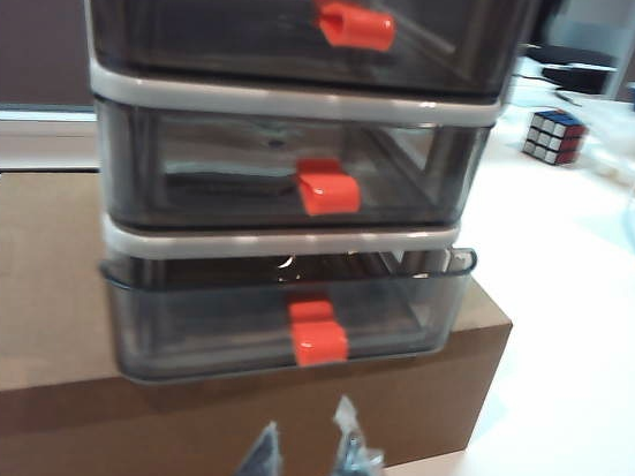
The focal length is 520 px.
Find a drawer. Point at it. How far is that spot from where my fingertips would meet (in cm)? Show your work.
Where the fingertips would meet: at (310, 453), depth: about 9.5 cm
Drawer: at (188, 317), depth: about 19.0 cm
Forward = object depth - fingertip depth = 19.0 - 9.5 = 9.5 cm
Right of the fingertips: about -5.3 cm
Down from the fingertips: about -1.1 cm
Straight-line distance = sqrt(forward^2 + right^2 + down^2) = sqrt(9.5^2 + (-5.3)^2 + (-1.1)^2) = 10.9 cm
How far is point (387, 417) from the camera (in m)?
0.267
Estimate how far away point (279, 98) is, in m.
0.167
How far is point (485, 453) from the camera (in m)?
0.304
